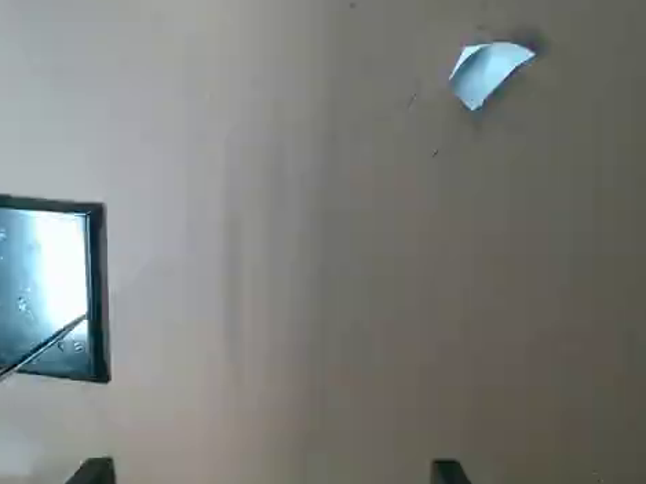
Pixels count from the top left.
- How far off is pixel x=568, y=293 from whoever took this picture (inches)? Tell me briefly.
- Looks like 21.6 inches.
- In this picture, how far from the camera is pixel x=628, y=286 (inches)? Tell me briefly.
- About 21.4 inches from the camera.
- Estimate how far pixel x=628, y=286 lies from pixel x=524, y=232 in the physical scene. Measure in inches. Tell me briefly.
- About 4.8 inches.
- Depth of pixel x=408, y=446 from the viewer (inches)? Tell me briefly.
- 23.7 inches.
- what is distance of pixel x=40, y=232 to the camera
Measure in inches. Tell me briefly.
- 21.8 inches or so.
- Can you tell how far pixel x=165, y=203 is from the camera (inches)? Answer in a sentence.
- The depth is 21.7 inches.
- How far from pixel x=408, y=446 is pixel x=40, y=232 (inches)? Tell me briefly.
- approx 18.5 inches
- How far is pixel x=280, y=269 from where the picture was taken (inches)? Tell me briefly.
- 22.1 inches.
